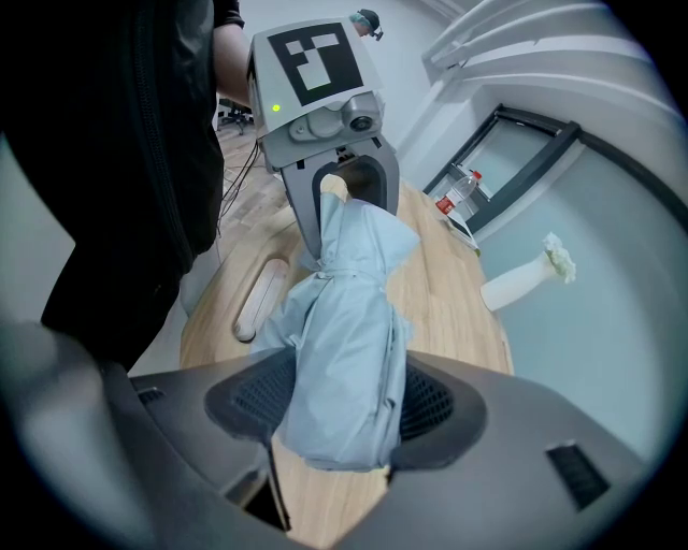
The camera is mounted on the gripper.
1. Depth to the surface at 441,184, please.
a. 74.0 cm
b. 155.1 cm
b
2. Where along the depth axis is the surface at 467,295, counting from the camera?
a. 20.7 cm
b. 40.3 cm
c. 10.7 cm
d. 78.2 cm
b
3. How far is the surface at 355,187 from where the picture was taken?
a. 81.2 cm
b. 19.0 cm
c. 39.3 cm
b
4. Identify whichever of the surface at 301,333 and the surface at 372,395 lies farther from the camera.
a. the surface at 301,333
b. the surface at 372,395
a
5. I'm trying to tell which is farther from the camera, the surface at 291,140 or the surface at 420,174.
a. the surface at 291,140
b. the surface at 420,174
b
